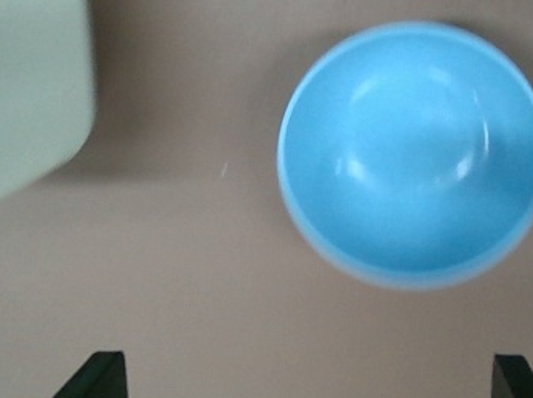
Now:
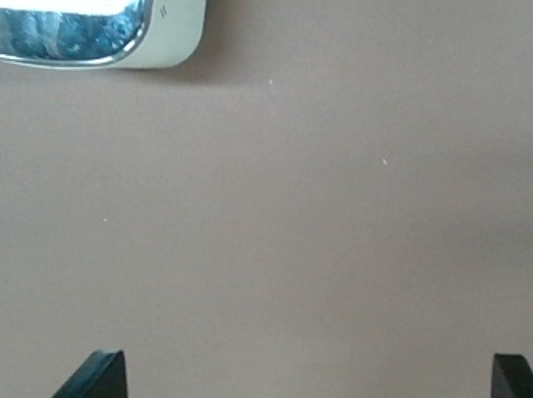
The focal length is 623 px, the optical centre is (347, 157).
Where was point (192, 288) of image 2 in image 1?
out of view
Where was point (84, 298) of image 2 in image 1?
out of view
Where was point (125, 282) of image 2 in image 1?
out of view
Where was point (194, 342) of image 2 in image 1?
out of view
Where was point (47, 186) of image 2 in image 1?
out of view
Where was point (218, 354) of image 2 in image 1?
out of view
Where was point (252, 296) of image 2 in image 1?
out of view
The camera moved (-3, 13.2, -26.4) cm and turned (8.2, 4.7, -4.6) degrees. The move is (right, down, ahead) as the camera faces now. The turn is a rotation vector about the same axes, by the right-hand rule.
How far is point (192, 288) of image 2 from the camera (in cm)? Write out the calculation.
In image 1: out of view, so can't triangulate
Depth ≈ 65.7 cm
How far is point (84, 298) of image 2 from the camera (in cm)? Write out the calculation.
In image 1: out of view, so can't triangulate
Depth ≈ 66.1 cm
